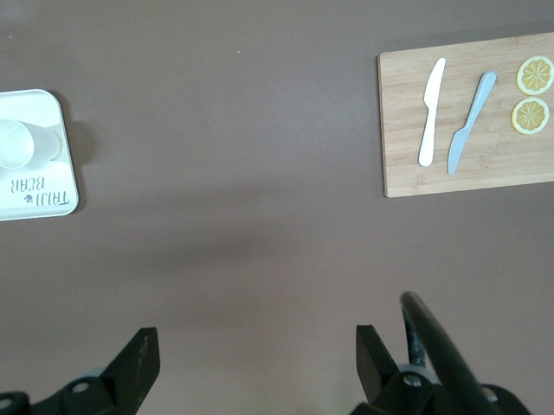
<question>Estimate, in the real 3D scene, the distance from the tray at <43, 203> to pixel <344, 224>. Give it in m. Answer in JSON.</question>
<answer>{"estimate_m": 0.553}</answer>
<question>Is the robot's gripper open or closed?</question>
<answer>Open</answer>
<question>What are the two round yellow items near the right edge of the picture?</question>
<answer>Lemon slices</answer>
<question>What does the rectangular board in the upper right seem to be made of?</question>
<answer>Light-coloured wood</answer>
